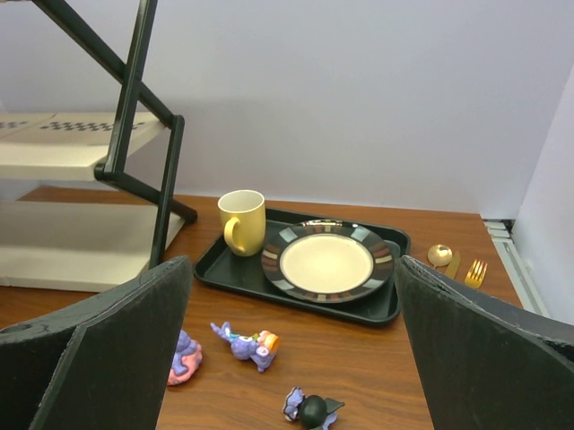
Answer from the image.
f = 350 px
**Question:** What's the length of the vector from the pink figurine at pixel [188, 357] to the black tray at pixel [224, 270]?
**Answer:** ~19.6 cm

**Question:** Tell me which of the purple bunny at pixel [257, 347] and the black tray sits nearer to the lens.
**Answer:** It looks like the purple bunny is nearer.

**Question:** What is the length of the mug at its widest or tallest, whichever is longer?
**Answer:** 12.1 cm or so.

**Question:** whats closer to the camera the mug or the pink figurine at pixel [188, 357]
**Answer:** The pink figurine sits closer.

